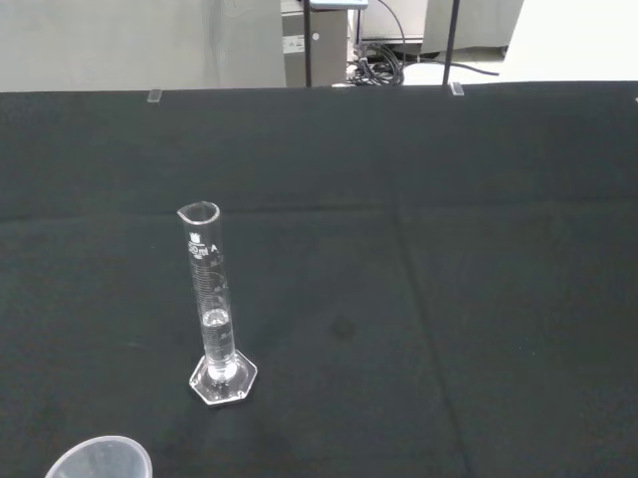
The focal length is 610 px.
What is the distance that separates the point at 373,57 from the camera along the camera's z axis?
2490 mm

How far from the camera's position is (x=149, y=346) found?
23.76 inches

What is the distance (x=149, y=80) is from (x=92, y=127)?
101.7cm

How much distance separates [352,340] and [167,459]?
0.668 ft

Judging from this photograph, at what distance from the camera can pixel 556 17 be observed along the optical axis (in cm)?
135.2

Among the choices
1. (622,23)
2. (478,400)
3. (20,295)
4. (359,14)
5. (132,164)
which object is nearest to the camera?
(478,400)

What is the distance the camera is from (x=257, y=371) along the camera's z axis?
582 millimetres

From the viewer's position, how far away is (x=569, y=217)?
2.522 feet

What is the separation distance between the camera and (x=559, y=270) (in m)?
0.694

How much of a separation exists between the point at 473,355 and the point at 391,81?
190.0cm

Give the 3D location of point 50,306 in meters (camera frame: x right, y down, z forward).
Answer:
(-0.278, 0.071, 0.644)

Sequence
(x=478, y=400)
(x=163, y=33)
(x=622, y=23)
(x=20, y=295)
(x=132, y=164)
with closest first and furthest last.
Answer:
(x=478, y=400), (x=20, y=295), (x=132, y=164), (x=622, y=23), (x=163, y=33)

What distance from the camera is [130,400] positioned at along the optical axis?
0.557m

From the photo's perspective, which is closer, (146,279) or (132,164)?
(146,279)

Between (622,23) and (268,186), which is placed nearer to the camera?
(268,186)

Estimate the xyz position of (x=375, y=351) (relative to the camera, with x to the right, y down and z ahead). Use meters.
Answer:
(0.055, 0.111, 0.601)

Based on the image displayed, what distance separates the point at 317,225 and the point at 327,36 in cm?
149.6

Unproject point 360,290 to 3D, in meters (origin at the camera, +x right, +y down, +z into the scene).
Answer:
(0.045, 0.056, 0.665)

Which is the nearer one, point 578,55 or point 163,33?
point 578,55

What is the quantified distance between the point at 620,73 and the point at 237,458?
113.9 cm

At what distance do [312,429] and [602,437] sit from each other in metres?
0.249

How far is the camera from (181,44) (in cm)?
182.7

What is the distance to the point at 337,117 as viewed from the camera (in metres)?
0.953
